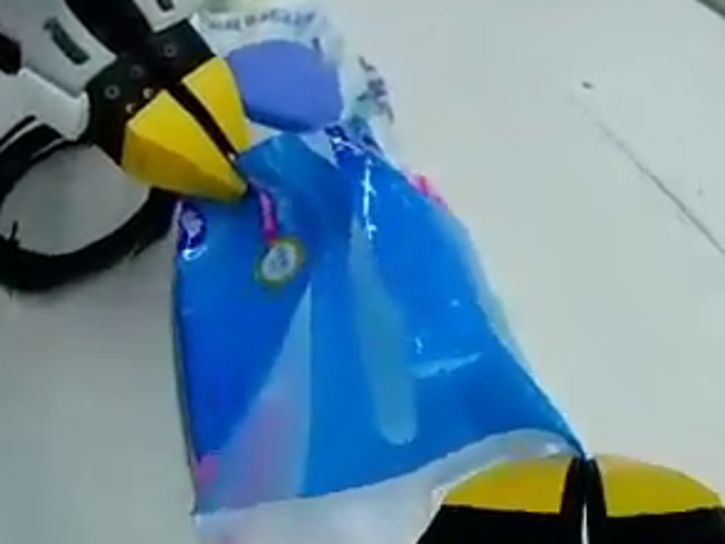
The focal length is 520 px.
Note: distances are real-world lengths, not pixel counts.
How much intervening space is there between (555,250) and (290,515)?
182 millimetres

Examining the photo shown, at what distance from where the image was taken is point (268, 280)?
0.521 feet

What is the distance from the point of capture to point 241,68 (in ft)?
1.022

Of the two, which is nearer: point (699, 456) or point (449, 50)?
point (699, 456)

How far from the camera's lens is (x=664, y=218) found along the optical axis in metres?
0.271

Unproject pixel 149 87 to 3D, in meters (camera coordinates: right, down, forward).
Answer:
(-0.081, -0.059, 0.169)

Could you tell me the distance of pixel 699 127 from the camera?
1.200ft

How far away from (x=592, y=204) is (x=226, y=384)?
8.94 inches

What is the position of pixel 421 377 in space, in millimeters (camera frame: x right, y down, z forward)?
(13, 24, 119)

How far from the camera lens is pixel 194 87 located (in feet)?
0.583

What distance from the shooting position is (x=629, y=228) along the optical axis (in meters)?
0.263

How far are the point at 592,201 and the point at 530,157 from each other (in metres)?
0.050

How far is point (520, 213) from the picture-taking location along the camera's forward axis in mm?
265

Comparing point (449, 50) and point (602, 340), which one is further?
point (449, 50)

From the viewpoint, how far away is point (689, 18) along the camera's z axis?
67.7cm

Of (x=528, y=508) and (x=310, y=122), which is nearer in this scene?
(x=528, y=508)

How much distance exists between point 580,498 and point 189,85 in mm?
175

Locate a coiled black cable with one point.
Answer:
(28, 236)
